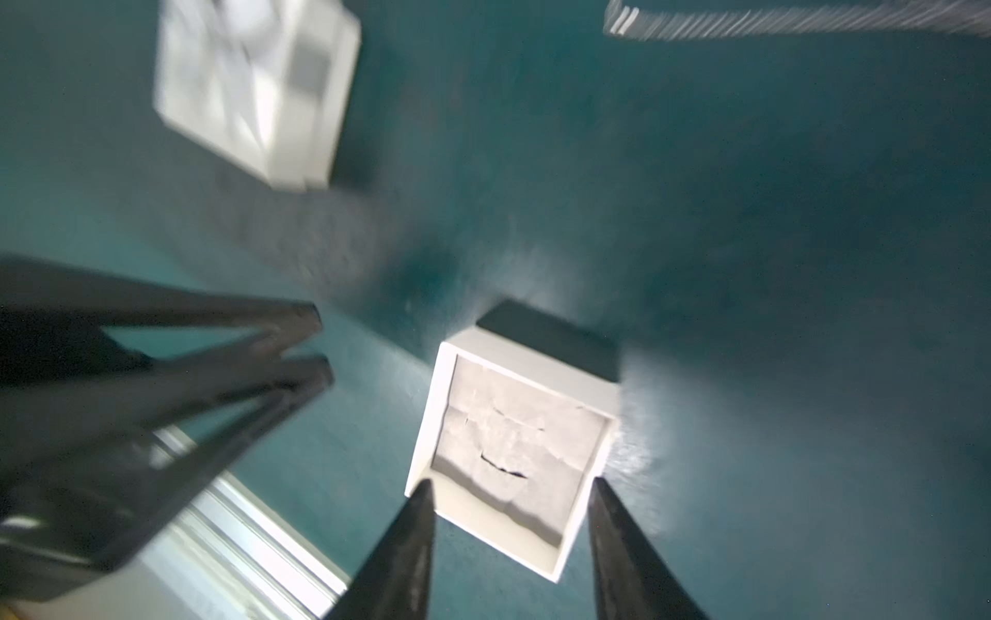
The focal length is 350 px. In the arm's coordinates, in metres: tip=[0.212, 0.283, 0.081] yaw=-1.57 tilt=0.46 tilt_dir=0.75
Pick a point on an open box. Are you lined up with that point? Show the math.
Open box: at (434, 424)
Spot straight below the gripper: (548, 416)
Error right in the picture ~ -0.052 m
Error up in the picture ~ -0.010 m
Picture right, in the arm's axes = (cos(yaw), sin(yaw)) = (cos(-1.57), sin(-1.57)) = (0.001, -1.000)
Picture up, in the arm's axes = (-sin(yaw), cos(yaw)) = (1.000, 0.001)
Move = error right * picture right + error up * picture up = -0.052 * (0.001, -1.000) + (-0.010) * (1.000, 0.001) = (-0.010, 0.052) m
New position = tip + move = (0.212, 0.283) + (-0.010, 0.052) = (0.202, 0.335) m
Distance to move = sqrt((-0.010)**2 + 0.052**2) = 0.053 m
Lined up (within 0.02 m)? 0.053 >= 0.02, so no
